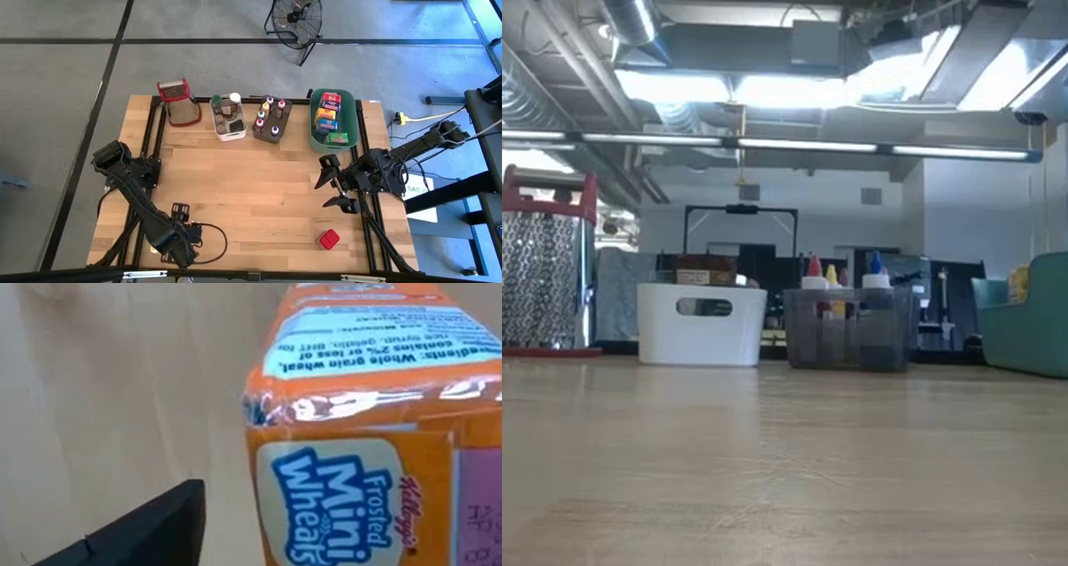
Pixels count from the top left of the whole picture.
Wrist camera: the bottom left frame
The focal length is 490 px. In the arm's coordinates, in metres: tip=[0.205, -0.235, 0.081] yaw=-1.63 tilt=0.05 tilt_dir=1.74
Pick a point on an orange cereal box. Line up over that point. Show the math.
Orange cereal box: at (387, 445)
Where the gripper would land: (331, 502)
Offset right in the picture ≈ 0.005 m
Offset up in the picture ≈ 0.030 m
Picture right, in the arm's axes = (cos(yaw), sin(yaw)) = (cos(-1.63), sin(-1.63)) = (-0.059, -0.998)
Picture up, in the arm's axes = (-sin(yaw), cos(yaw)) = (0.998, -0.059)
Move = offset right × picture right + offset up × picture up = 0.005 × (-0.059, -0.998) + 0.030 × (0.998, -0.059) = (0.030, -0.007) m
New position = tip + move = (0.205, -0.235) + (0.030, -0.007) = (0.235, -0.242) m
Distance to move = √(0.030² + (-0.007)²) = 0.031 m
Lined up already (within 0.02 m)? 0.031 ≥ 0.02, so no
